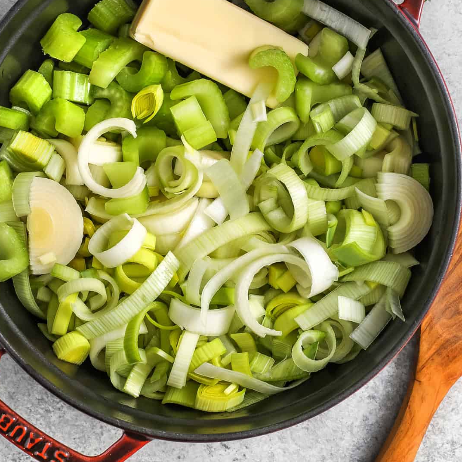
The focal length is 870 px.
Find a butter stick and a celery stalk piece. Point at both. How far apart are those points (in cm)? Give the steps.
Butter stick: pixel (207, 33), depth ≈ 48.6 cm
Celery stalk piece: pixel (272, 7), depth ≈ 49.8 cm
Gap across the image ≈ 4.0 cm
Depth gap = 49.8 − 48.6 = 1.2 cm
Distance = √(gap across the image² + depth gap²) = √(4.0² + 1.2²) = 4.2 cm
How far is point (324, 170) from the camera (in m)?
0.494
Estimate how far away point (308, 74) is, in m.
0.486
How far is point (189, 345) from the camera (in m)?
0.471
